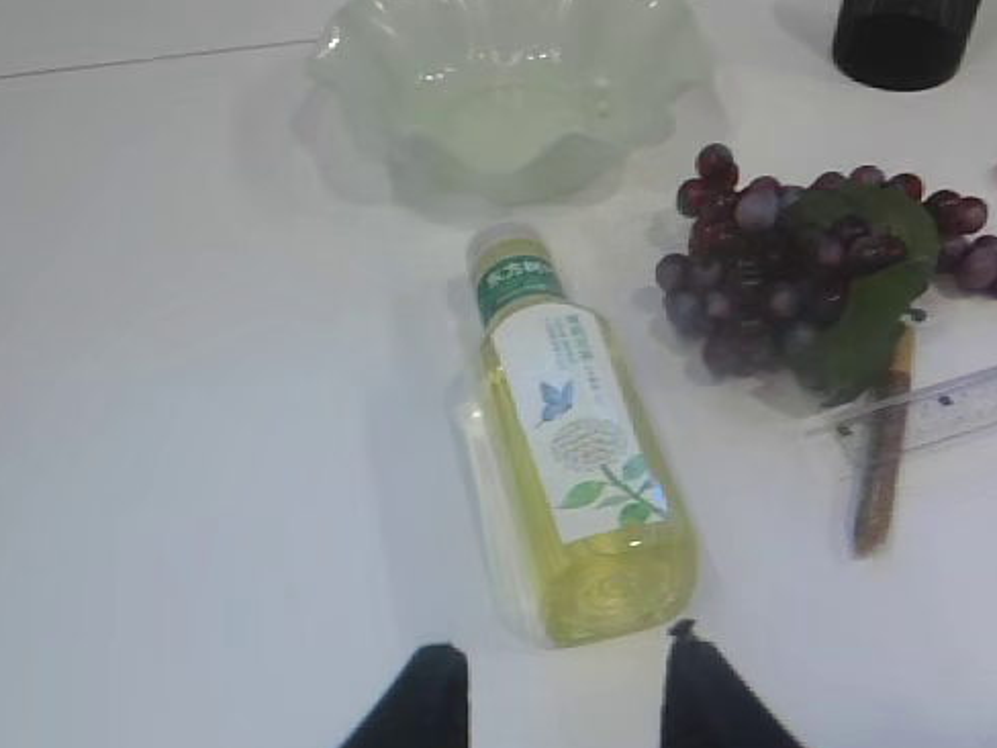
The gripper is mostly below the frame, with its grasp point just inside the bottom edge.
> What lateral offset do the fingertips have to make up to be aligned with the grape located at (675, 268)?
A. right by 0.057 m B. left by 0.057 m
A
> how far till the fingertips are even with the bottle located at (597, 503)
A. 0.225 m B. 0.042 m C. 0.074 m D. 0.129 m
A
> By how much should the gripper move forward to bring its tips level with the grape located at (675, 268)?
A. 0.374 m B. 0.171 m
A
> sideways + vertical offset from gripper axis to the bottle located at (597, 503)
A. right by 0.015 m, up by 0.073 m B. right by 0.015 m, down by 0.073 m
B
